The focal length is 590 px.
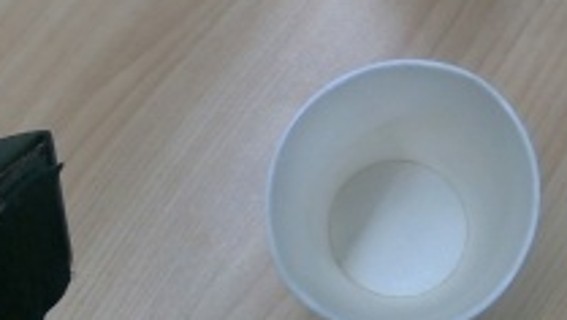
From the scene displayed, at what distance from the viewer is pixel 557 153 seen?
0.222m

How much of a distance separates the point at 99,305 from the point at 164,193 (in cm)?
5.2

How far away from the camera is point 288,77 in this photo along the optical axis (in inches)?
9.87

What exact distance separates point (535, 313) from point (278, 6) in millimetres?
163

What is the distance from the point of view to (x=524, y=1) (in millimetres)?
238

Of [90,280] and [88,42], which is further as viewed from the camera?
[88,42]

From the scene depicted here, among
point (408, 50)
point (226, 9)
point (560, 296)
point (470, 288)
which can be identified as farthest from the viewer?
point (226, 9)

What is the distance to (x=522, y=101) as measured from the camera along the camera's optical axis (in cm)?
22.9

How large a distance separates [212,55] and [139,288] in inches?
4.05

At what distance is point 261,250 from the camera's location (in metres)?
0.237

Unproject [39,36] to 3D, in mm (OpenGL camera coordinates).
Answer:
(-112, 57, -278)

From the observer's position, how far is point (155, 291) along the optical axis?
0.789 ft

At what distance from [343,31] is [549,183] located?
4.10 inches

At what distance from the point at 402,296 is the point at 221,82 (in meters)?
0.117

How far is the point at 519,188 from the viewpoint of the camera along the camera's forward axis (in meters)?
0.160

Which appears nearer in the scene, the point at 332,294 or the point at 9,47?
the point at 332,294

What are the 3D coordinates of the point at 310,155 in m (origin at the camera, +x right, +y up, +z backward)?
(0.009, 0.001, -0.179)

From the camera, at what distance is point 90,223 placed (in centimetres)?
25.2

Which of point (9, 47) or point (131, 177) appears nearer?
point (131, 177)

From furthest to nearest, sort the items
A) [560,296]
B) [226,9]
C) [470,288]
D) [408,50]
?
[226,9]
[408,50]
[560,296]
[470,288]

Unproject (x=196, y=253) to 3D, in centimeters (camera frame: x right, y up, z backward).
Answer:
(-3.5, -3.8, -24.1)

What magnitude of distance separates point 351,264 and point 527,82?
101 mm

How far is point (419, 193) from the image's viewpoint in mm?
229
